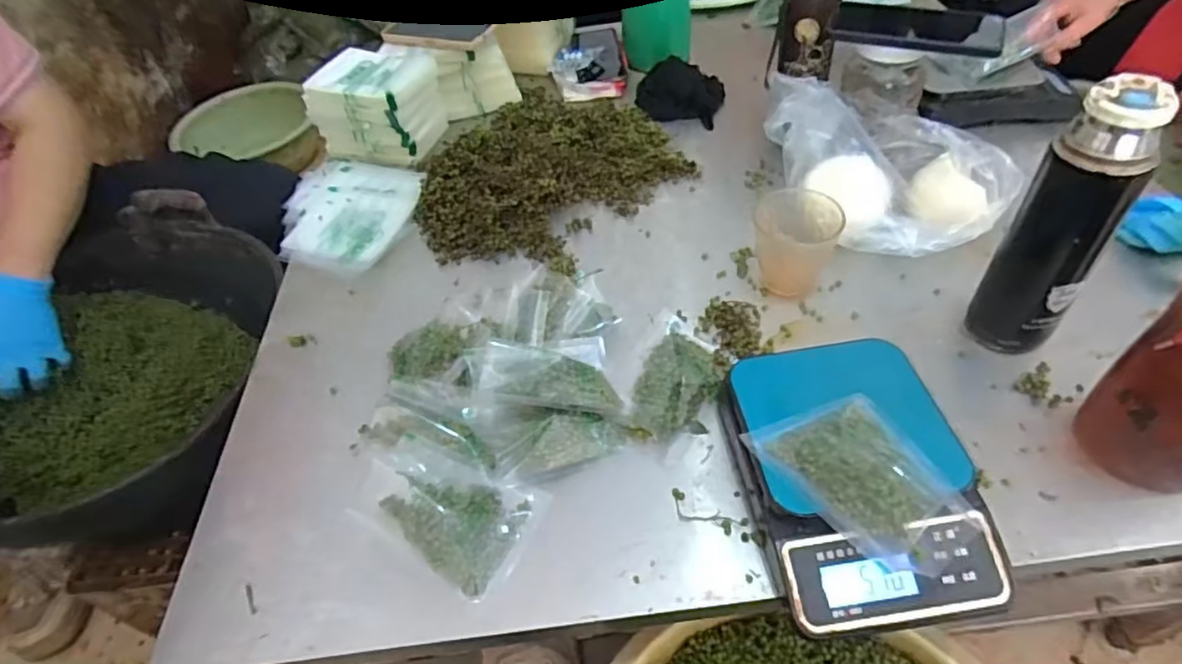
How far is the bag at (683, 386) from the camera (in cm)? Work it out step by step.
Edge pixels: (702, 342), (643, 433)
Physical span ≈ 9.9 cm
Apparent span = sqrt((702 - 643)^2 + (433 - 342)^2) = 108 px
Focal length ≈ 620 px
Distance from the camera = focal length * physical span / apparent span = 620 * 9.9 / 108 = 56.8 cm
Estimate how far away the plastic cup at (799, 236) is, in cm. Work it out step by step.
Edge pixels: (799, 188), (799, 298)
Physical span ≈ 11.2 cm
Apparent span = 298 - 188 = 110 px
Distance from the camera = focal length * physical span / apparent span = 620 * 11.2 / 110 = 63.1 cm
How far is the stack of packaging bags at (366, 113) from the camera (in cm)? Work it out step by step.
Edge pixels: (305, 106), (445, 107)
Physical span ≈ 19.5 cm
Apparent span = sqrt((445 - 305)^2 + (107 - 106)^2) = 140 px
Distance from the camera = focal length * physical span / apparent span = 620 * 19.5 / 140 = 86.4 cm
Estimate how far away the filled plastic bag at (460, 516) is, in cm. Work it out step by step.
Edge pixels: (375, 460), (538, 520)
Physical span ≈ 13.9 cm
Apparent span = sqrt((538 - 375)^2 + (520 - 460)^2) = 174 px
Distance from the camera = focal length * physical span / apparent span = 620 * 13.9 / 174 = 49.5 cm
